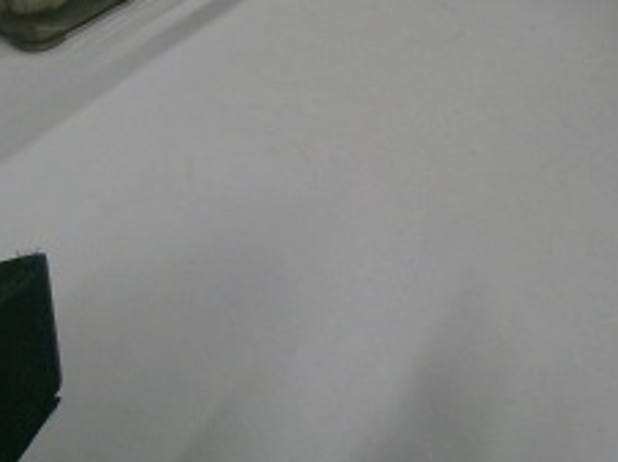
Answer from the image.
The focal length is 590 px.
<question>Give the 3D distance separating pixel (450, 327) and pixel (597, 395). No need to be exact. Tell me briefly.</question>
<answer>They're about 4 centimeters apart.</answer>
<question>Is pixel (597, 395) nearer the camera than pixel (485, 31), or is it the reverse? Tell me briefly.</question>
<answer>Going with pixel (597, 395).</answer>
<question>Pixel (112, 161) and pixel (485, 31): distance? No need to be exact. Tell me briefly.</question>
<answer>Estimated: 17 centimeters.</answer>
<question>distance camera pixel (66, 300)
No need to be exact. Tell me briefly.</question>
<answer>15 centimeters.</answer>
